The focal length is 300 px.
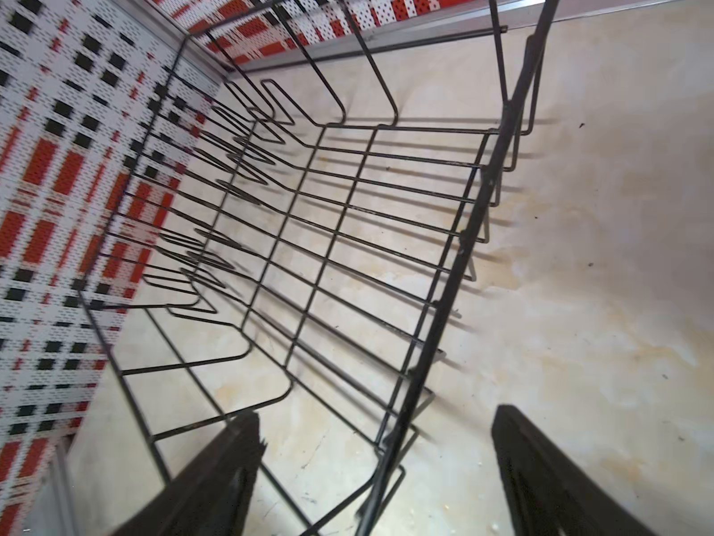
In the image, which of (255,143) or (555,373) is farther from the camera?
(255,143)

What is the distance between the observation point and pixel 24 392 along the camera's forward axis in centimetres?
56.4

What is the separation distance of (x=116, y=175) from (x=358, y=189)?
526 mm

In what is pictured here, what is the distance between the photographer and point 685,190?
159 millimetres

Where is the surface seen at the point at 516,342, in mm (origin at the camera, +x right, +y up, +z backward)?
(106, -46, -193)

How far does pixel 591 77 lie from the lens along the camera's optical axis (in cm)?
20.3

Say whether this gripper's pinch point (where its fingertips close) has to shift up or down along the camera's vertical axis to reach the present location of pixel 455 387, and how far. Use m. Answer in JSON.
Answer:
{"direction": "down", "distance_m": 0.030}

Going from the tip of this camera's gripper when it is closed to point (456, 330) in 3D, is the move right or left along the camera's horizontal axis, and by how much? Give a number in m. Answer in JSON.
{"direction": "right", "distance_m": 0.069}

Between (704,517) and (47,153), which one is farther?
(47,153)

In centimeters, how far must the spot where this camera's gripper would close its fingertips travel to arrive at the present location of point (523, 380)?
13.7

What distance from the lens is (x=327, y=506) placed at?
248 millimetres

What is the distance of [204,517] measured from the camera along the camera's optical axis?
0.070 m

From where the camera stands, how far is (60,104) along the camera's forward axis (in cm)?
50.7

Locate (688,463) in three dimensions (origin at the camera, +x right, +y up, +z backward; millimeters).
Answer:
(162, -89, -137)

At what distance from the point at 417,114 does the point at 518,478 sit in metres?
0.285

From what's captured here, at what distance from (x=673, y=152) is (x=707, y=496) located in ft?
0.561

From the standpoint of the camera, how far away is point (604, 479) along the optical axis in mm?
154

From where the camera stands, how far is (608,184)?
0.182 m

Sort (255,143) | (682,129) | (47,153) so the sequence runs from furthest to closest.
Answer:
(47,153) → (255,143) → (682,129)

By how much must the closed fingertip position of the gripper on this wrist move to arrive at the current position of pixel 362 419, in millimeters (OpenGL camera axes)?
(0, -67, -153)

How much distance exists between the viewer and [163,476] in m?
0.185

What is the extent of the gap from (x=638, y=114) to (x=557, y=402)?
18.0cm

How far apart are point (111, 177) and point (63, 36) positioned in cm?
19.9

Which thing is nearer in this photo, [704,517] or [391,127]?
[704,517]

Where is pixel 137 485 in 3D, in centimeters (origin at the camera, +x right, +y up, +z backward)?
(-28.8, -26.8, -42.1)

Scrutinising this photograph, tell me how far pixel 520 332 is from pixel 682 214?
0.356 feet

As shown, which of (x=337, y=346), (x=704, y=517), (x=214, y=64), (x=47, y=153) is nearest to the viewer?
(x=704, y=517)
